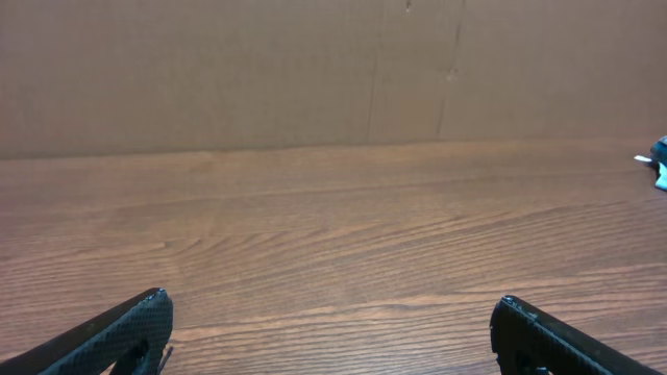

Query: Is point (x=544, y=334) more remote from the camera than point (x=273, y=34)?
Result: No
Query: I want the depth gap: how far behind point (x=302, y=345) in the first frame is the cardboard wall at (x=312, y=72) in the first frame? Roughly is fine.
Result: 293 mm
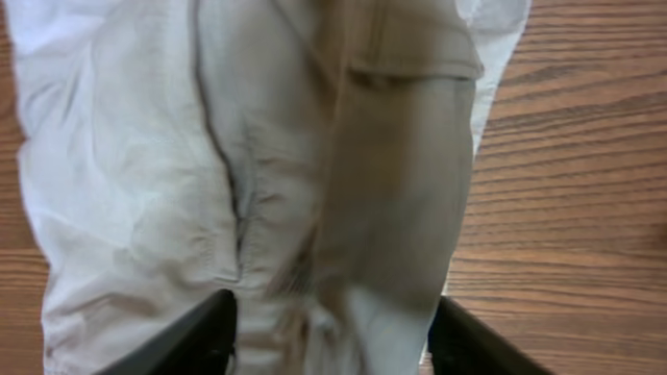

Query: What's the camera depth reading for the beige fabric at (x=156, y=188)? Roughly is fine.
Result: 224 mm
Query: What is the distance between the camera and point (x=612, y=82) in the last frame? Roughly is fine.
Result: 198 mm
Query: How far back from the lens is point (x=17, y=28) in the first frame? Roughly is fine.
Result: 464 mm
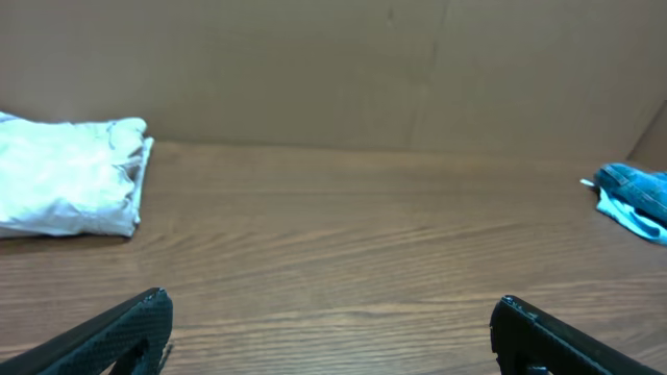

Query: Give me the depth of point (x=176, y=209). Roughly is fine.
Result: 412 mm
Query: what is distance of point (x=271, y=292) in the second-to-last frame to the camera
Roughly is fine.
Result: 232 mm
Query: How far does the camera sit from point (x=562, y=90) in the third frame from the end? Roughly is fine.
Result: 679 mm
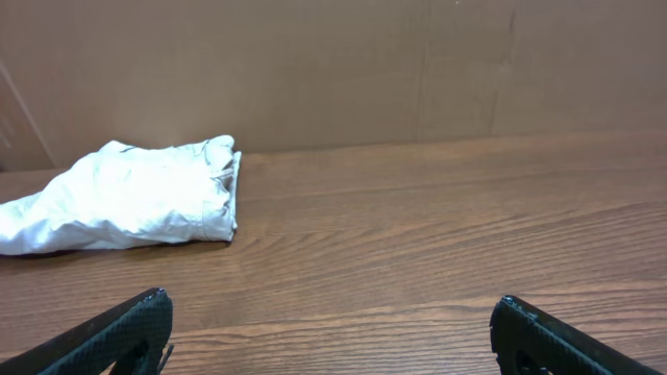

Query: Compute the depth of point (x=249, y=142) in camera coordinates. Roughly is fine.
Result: 612 mm
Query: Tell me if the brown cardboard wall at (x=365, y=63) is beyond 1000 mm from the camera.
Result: No
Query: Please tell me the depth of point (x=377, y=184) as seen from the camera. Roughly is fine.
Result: 500 mm
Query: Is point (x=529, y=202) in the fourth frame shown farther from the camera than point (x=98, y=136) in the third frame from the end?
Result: Yes
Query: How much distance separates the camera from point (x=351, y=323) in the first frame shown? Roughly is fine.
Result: 295 mm
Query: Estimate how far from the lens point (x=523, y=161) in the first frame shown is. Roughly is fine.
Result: 612 mm
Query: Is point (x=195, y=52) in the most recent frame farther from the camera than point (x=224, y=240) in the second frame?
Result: Yes
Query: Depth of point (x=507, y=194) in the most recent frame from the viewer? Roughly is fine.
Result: 468 mm
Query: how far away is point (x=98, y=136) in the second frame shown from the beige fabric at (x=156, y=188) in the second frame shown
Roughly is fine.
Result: 49 mm
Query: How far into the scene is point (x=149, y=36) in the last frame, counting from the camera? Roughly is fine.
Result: 511 mm
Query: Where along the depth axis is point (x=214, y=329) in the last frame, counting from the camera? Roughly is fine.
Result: 291 mm
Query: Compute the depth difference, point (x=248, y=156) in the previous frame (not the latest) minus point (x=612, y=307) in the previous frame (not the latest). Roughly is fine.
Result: 186 mm
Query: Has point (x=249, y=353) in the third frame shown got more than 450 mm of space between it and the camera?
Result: No
